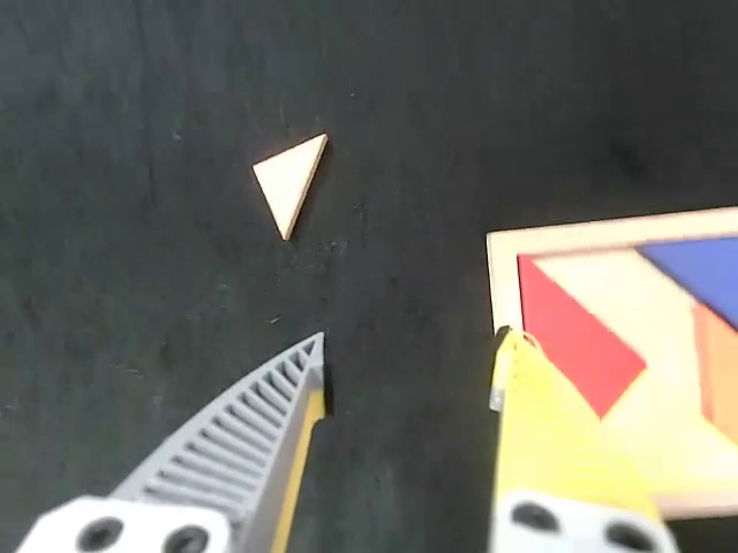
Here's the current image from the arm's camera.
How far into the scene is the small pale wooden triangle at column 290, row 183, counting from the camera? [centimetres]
about 22.7 cm

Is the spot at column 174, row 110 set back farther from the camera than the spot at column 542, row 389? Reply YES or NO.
YES

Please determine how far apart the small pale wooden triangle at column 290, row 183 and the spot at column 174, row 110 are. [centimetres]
about 6.2 cm

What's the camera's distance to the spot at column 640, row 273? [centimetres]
about 21.8 cm

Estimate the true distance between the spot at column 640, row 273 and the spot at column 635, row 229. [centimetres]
about 1.8 cm

